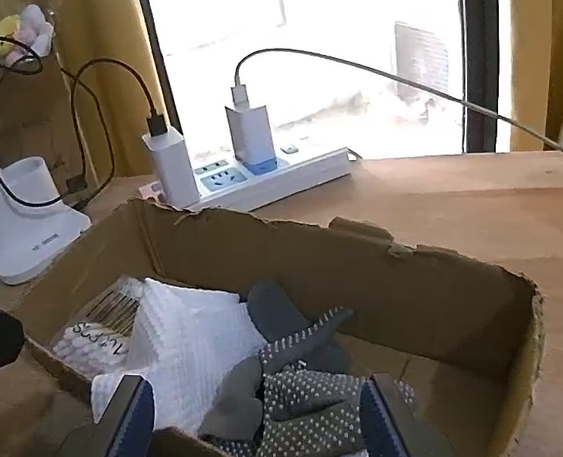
Operator: Compare point <519, 312> with point <427, 170>: which one is closer to the camera?
Robot: point <519, 312>
Operator: So how far away from us is point <380, 232> in this picture?
Robot: 0.237 m
Operator: Taking point <474, 340> as the closer one, how much farther is point <22, 51>?
Robot: 0.172 m
Operator: How far from the camera would you say point <561, 352> is?
Robot: 0.237 m
Operator: Point <519, 312> and point <22, 51>: distance?
Robot: 0.466 m
Operator: How far off is point <148, 237> from whoever took this picture?
Robot: 0.327 m
